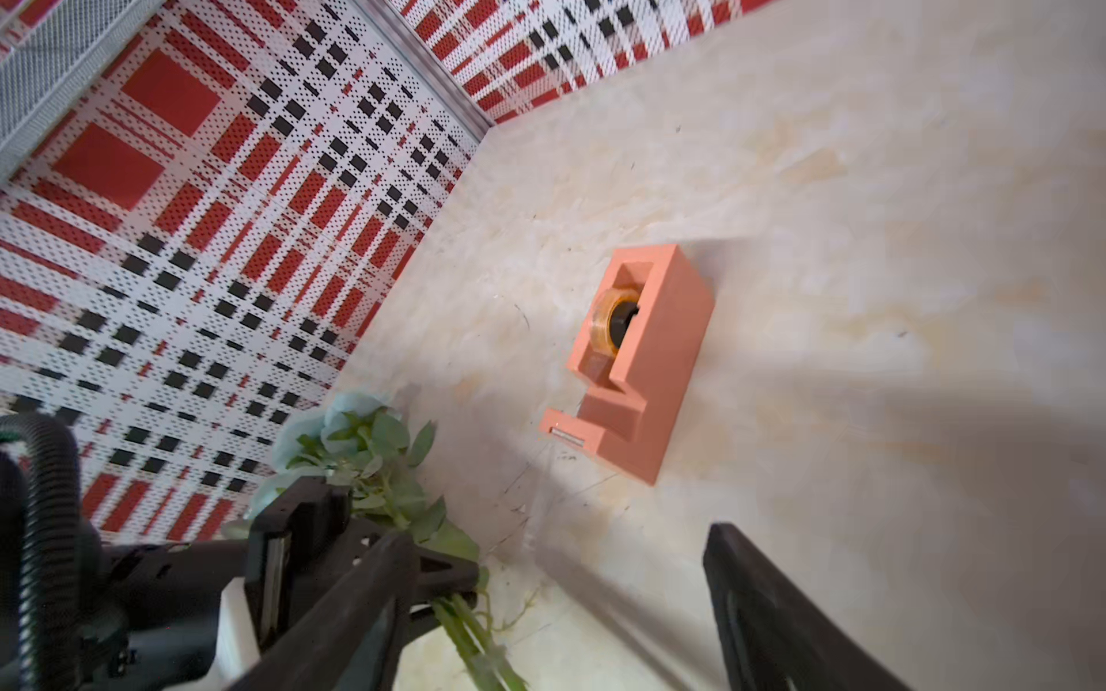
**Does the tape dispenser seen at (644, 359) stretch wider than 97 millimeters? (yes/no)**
no

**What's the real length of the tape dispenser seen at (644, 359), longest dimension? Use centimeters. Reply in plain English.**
The object referred to as the tape dispenser seen at (644, 359) is roughly 11.5 centimeters long.

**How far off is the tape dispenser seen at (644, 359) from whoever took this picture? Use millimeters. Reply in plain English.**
From the lens, the tape dispenser seen at (644, 359) is about 200 millimeters away.

